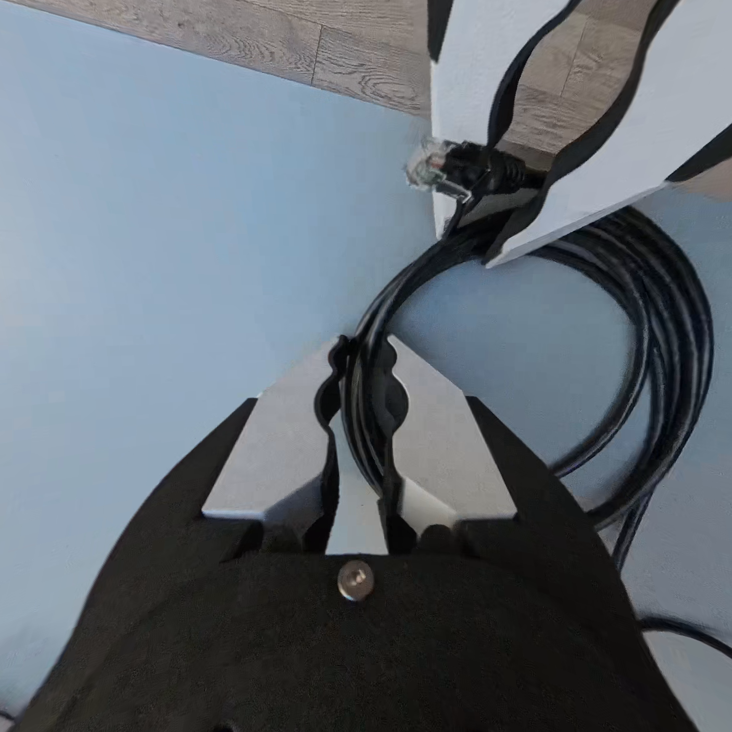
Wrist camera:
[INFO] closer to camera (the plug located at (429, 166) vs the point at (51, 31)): plug located at (429, 166)
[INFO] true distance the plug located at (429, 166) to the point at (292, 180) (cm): 8.2
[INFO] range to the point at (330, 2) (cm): 72.4
